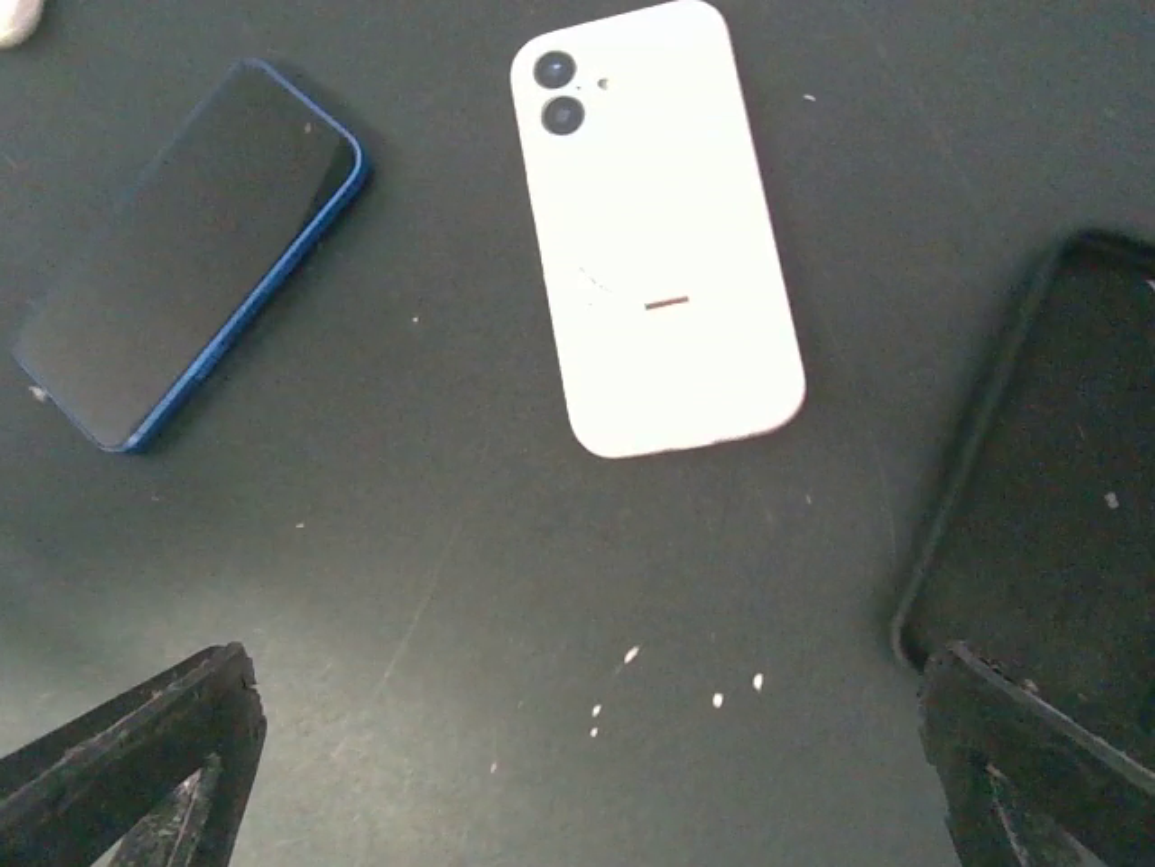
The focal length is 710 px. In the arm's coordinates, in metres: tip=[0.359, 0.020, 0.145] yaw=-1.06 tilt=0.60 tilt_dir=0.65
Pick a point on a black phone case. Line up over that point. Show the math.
Black phone case: pixel (1033, 564)
Going straight down, the gripper lands at: (629, 595)
Gap right in the picture ≈ 0.121 m
Gap up in the picture ≈ 0.009 m
Picture right, in the arm's axes = (cos(yaw), sin(yaw)) = (cos(-1.06), sin(-1.06)) = (0.489, -0.872)
Picture up, in the arm's axes = (-sin(yaw), cos(yaw)) = (0.872, 0.489)
Move = gap right × picture right + gap up × picture up = 0.121 × (0.489, -0.872) + 0.009 × (0.872, 0.489) = (0.067, -0.101) m
Target = tip + move = (0.359, 0.020) + (0.067, -0.101) = (0.426, -0.081) m
Distance to move = √(0.067² + (-0.101)²) = 0.121 m
Already lined up (within 0.02 m)? 0.121 ≥ 0.02, so no
